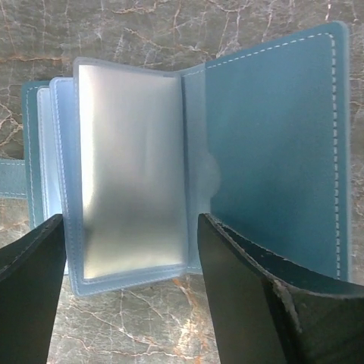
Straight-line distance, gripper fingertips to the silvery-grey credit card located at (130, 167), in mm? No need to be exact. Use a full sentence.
Distance from the claw tips to the silvery-grey credit card located at (130, 167) is estimated at 24 millimeters.
